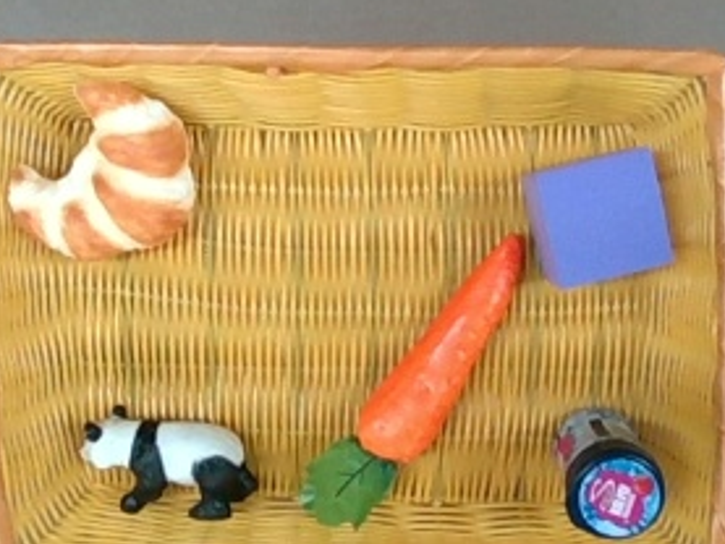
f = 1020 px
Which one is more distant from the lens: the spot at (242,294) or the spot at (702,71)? spot at (242,294)
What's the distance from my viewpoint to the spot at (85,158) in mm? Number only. 542
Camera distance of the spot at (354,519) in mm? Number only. 543
